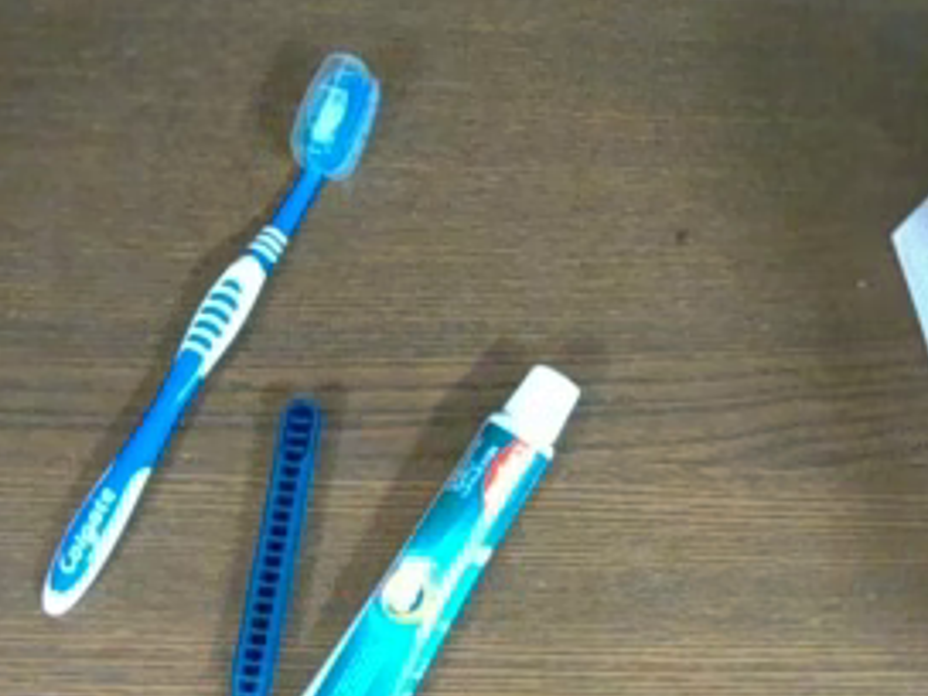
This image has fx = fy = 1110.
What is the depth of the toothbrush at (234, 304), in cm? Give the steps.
Physical size ≈ 18.1 cm
Edges: (68, 608), (363, 70)
Apparent size = √((363 - 68)² + (608 - 70)²) = 614 px
Distance from the camera = focal length × physical size / apparent size = 1110 × 18.1 / 614 = 32.7 cm
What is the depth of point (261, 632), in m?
0.314
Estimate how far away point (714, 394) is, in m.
0.350
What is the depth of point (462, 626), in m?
0.327
